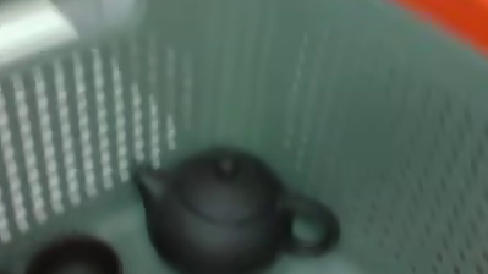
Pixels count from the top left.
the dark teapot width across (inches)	3.2
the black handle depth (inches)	16.0
